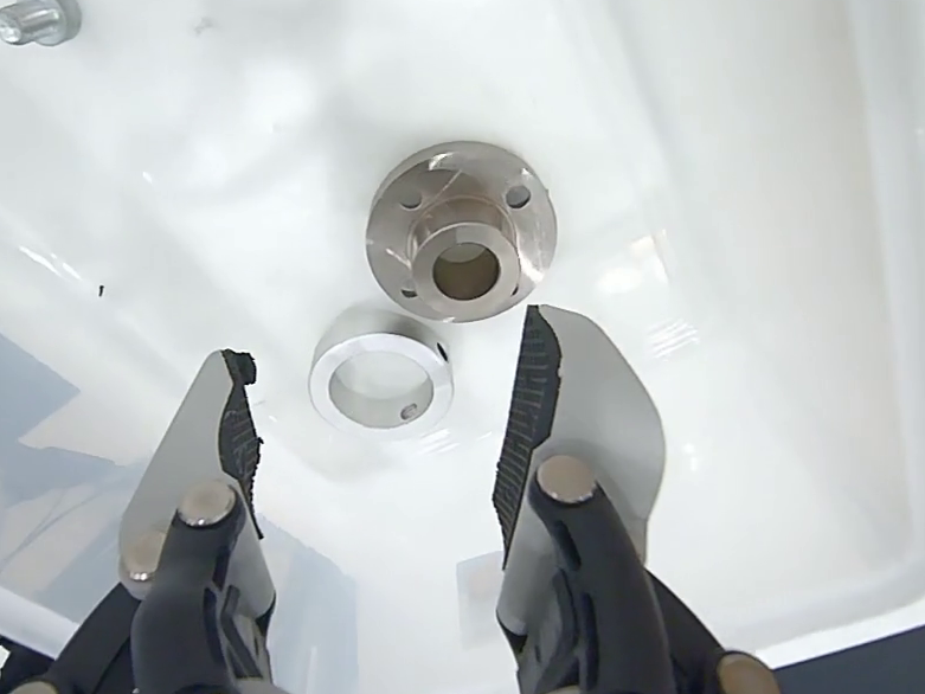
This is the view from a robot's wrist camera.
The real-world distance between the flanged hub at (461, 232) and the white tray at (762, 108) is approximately 90 millimetres.
